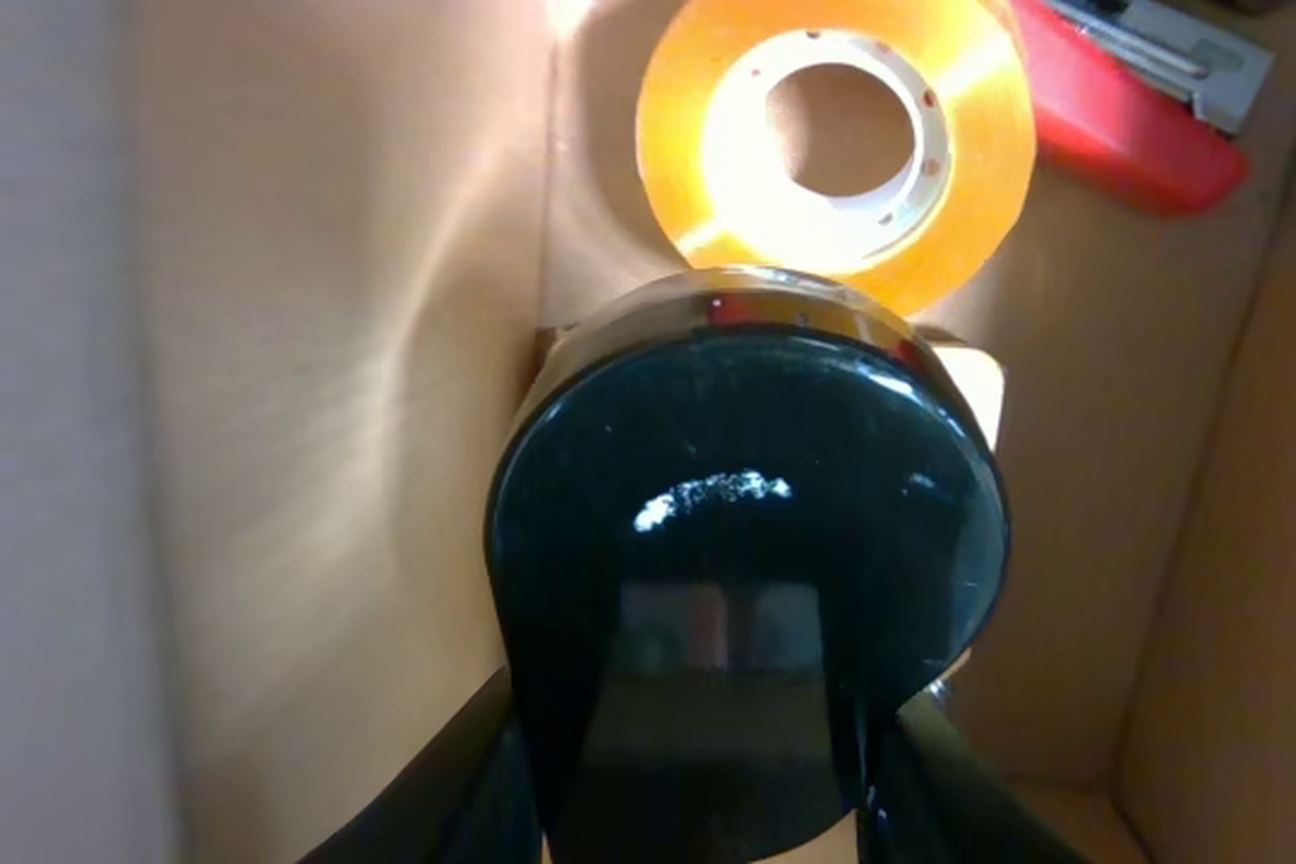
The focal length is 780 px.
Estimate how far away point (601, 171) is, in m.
0.137
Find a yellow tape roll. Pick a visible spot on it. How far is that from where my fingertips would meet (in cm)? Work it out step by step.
Where the fingertips would meet: pixel (687, 709), depth ≈ 9.5 cm
Yellow tape roll: pixel (906, 238), depth ≈ 10.9 cm
Ahead = object depth - fingertip depth = 10.9 - 9.5 = 1.4 cm
Right of the fingertips ≈ 3.1 cm
Down from the fingertips ≈ -6.1 cm
Straight-line distance = √(ahead² + right² + down²) = √(1.4² + 3.1² + (-6.1)²) = 7.0 cm
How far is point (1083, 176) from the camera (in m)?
0.123
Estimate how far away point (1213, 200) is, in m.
0.118
